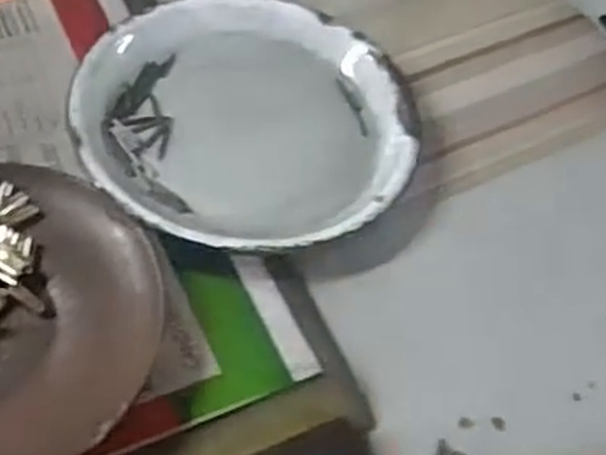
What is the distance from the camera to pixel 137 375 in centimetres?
28.9

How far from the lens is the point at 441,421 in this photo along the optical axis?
12.37 inches

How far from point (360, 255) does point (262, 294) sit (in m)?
0.041

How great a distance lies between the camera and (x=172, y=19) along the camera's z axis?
1.288ft

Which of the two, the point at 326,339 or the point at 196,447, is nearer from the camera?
the point at 196,447

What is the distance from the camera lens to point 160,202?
0.343 metres

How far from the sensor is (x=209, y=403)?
0.992 ft

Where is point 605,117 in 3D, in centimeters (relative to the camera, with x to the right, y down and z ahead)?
(12.7, -4.8, 40.6)

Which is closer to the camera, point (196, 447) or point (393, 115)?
point (196, 447)

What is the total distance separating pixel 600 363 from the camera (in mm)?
334

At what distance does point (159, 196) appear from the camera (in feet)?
1.132

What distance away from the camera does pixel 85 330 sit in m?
0.304

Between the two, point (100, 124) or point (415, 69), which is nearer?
point (100, 124)

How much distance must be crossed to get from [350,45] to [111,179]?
12.5cm

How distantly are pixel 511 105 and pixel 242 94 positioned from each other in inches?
4.51

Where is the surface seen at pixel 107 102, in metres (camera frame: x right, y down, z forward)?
(-0.078, -0.050, 0.365)

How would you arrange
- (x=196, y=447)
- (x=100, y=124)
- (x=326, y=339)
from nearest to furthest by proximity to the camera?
(x=196, y=447), (x=326, y=339), (x=100, y=124)

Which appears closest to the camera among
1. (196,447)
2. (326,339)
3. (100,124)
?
(196,447)

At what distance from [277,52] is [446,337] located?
0.462ft

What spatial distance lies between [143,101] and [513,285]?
15.8 centimetres

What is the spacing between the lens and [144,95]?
1.223 ft

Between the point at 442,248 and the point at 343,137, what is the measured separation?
6.1cm

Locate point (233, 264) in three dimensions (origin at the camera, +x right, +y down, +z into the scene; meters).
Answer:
(-0.025, 0.013, 0.334)
